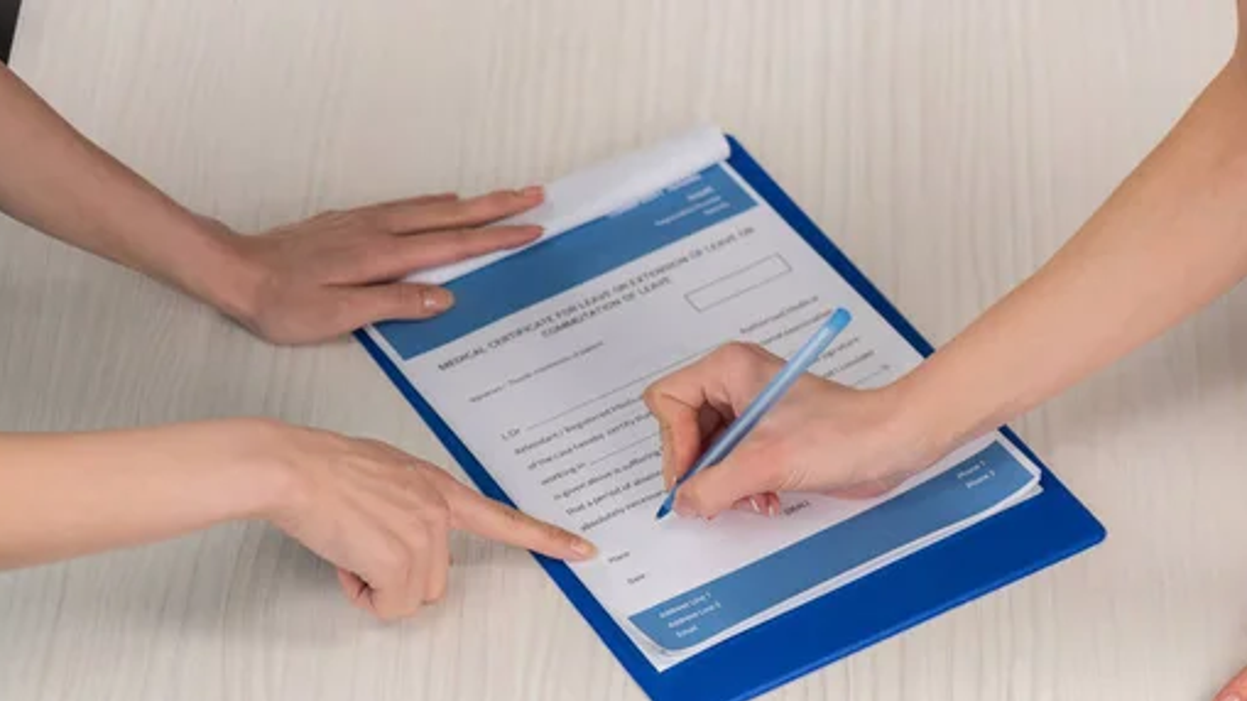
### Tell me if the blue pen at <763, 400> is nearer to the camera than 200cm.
yes

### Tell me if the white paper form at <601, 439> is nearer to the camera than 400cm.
yes

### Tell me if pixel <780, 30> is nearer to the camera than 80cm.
no

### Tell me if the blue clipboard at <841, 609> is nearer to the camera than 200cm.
yes

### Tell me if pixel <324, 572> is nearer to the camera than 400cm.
yes

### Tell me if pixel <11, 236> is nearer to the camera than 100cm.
no

